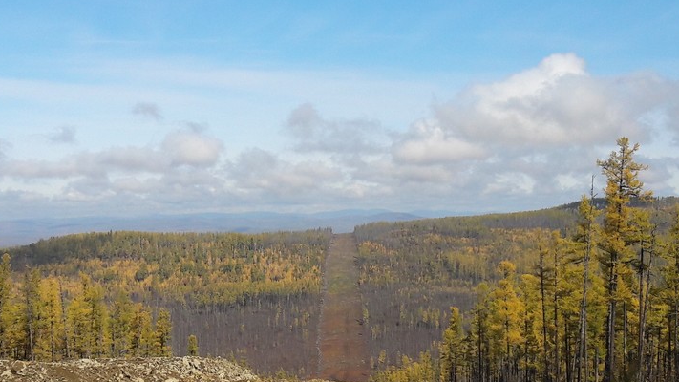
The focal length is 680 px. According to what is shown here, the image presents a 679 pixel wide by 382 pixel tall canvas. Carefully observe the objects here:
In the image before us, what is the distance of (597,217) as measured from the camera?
40.0m

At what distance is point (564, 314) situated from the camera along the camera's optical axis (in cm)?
4276

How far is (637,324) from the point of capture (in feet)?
144

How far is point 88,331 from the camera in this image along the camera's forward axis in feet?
193

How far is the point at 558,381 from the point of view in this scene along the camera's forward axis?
4765cm

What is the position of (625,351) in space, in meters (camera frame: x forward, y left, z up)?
(45.19, -19.21, -10.94)

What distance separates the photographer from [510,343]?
49.6m

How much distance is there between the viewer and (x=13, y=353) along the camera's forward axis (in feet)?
179

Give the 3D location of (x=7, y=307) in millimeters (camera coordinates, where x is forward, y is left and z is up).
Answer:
(50307, 25278, -8982)

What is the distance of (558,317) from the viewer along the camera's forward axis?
145 feet

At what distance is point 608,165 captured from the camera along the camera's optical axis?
3199cm

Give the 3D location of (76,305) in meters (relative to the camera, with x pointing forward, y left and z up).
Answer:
(59.05, 23.39, -10.27)
